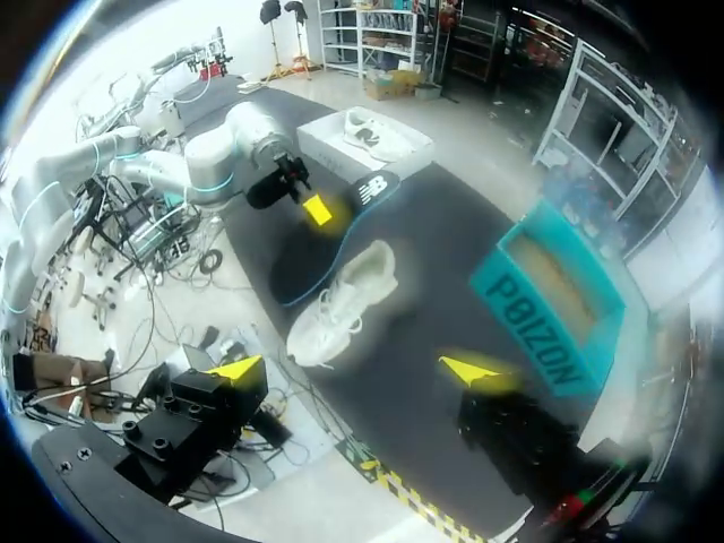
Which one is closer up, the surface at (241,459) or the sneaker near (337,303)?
sneaker near (337,303)

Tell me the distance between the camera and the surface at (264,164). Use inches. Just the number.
13.4

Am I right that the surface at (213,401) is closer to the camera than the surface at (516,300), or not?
yes

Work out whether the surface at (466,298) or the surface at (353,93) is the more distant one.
surface at (353,93)

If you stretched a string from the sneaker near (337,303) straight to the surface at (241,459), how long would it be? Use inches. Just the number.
34.9

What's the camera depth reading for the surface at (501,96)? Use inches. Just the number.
118.2

